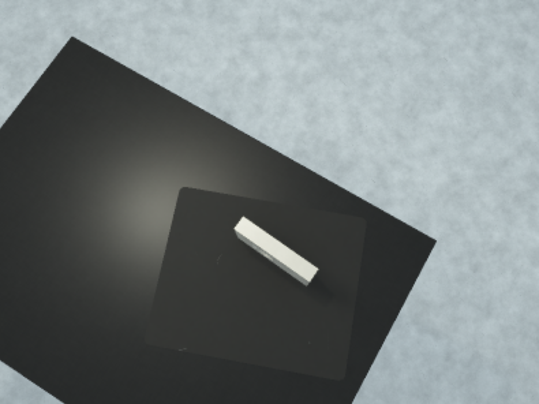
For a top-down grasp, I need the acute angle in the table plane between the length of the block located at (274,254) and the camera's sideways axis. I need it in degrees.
approx. 35°

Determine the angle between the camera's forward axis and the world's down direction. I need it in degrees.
approx. 14°

